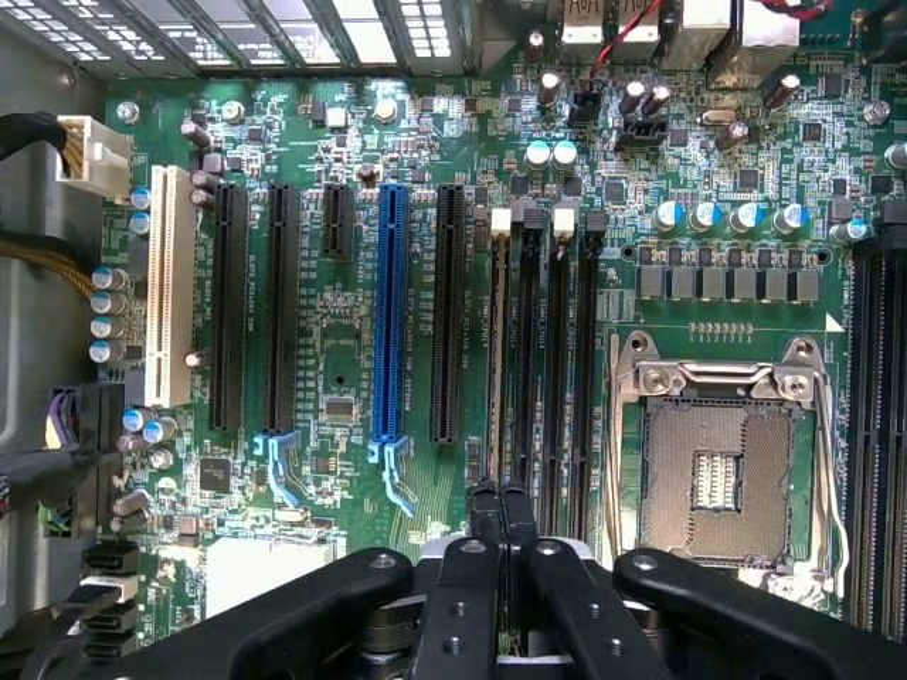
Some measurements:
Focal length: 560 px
<question>How wide is the empty CPU socket at (716, 475) where the fingers would close on it? In inches, please.</question>
<answer>1.9</answer>
<question>Taking depth into account, what's the distance between the ram at (496, 356) and the empty CPU socket at (716, 475)? In inches, please.</question>
<answer>3.4</answer>
